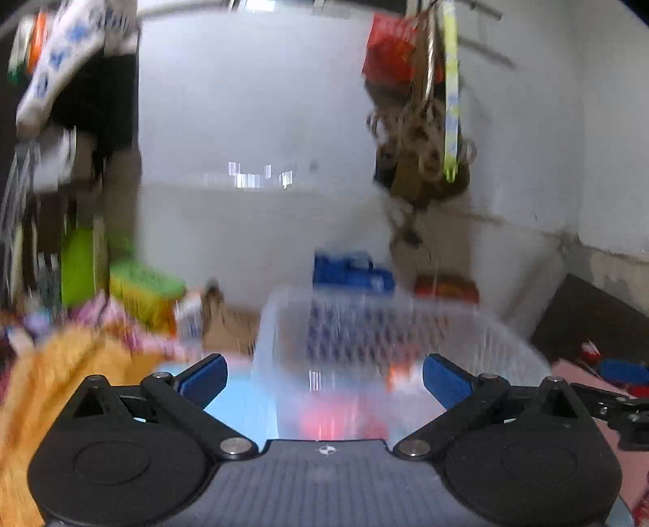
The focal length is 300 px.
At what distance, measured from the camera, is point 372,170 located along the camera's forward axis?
0.943 meters

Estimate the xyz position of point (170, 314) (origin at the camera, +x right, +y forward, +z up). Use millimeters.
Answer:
(-521, 934, -92)

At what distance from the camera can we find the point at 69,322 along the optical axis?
0.678 m

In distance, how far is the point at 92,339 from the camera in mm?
657

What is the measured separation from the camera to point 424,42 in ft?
2.069

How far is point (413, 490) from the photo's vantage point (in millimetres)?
46

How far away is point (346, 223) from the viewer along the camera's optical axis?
998mm

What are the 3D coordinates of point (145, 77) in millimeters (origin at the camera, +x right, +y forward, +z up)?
(-656, 762, 775)

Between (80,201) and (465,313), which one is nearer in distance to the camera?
(465,313)

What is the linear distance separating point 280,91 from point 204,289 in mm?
744

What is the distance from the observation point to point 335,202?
0.972m

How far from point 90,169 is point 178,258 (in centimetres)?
47.4

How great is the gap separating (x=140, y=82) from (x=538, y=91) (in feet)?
5.215

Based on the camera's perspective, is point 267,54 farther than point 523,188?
No

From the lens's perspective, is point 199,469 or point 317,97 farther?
point 317,97

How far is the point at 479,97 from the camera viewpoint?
85.2 cm

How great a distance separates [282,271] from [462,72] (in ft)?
3.318
